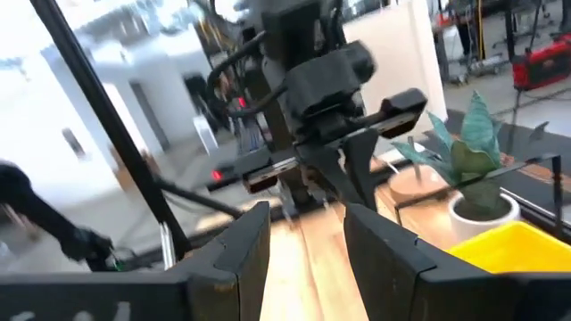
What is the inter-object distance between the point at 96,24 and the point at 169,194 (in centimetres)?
441.1

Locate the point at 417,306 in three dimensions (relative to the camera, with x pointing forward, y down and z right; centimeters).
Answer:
(6.0, 3.0, 2.8)

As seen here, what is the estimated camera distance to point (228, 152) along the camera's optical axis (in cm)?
139.8

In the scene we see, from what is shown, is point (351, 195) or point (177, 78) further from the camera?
point (177, 78)

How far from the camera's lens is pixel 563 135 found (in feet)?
7.000

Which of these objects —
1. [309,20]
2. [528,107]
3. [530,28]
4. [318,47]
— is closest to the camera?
[309,20]

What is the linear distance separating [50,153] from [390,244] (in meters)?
5.035

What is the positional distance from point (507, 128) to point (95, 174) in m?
5.012

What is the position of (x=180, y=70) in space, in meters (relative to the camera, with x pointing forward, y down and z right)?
(4.356, -1.381, -1.552)

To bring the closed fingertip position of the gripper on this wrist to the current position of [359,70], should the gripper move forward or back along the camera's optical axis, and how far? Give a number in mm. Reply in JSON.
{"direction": "forward", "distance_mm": 115}

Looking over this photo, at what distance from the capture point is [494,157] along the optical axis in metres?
0.401

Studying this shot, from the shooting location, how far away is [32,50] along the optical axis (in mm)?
3614

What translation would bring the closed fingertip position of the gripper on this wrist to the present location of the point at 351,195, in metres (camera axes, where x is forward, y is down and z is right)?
(0.141, 0.010, 0.049)

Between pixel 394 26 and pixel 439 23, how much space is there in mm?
4954

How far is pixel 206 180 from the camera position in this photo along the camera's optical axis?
1.152 metres

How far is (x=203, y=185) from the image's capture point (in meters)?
1.140

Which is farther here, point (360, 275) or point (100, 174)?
point (100, 174)

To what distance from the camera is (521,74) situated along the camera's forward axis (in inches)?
128.05

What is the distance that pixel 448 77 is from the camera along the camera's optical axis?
4.524 m

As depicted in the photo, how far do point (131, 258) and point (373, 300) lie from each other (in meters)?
0.960

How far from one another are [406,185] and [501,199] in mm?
231

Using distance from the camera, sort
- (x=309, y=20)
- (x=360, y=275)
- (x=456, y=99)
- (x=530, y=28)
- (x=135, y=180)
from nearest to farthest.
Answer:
1. (x=360, y=275)
2. (x=309, y=20)
3. (x=135, y=180)
4. (x=456, y=99)
5. (x=530, y=28)

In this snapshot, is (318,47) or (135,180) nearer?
(318,47)

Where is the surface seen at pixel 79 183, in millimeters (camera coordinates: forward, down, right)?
(4129, 303, -2931)

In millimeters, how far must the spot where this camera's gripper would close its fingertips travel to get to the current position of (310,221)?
652

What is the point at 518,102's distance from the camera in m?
3.023

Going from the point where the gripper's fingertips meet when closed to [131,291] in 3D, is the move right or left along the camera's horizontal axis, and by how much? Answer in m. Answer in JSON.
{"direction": "left", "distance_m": 0.029}
